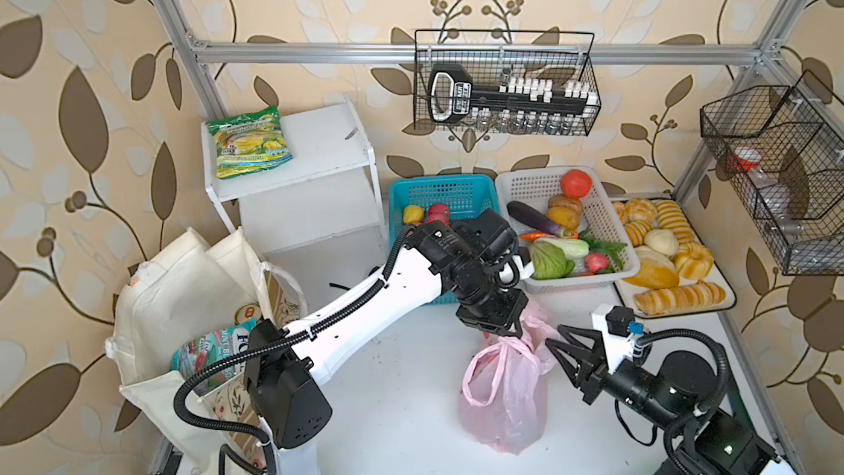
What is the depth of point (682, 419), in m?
0.524
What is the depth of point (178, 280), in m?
0.782
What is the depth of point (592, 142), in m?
1.133
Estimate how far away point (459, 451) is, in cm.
81.7
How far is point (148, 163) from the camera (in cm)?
83.8
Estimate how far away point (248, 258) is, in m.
0.761
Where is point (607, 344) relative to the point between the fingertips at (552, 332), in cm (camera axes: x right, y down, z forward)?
4.9, -0.5, -9.7
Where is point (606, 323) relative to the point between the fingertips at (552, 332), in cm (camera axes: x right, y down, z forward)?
4.4, -3.3, -10.3
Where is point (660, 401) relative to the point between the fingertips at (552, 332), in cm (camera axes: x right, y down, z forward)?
9.9, 5.7, -13.8
